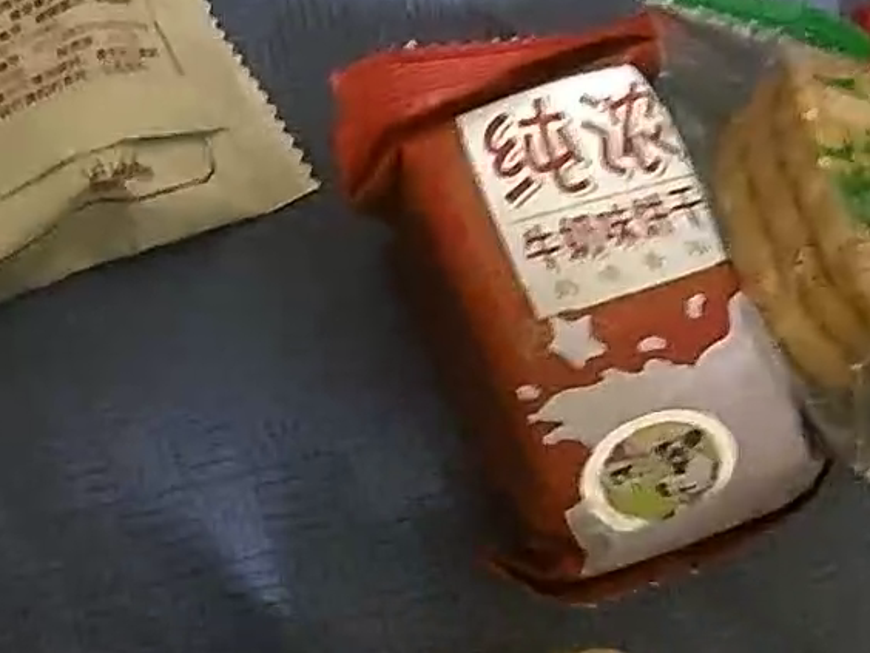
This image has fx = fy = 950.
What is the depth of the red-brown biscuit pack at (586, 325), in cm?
12.0
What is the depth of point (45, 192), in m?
0.11
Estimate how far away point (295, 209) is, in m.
0.13
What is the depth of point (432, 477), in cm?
12.5
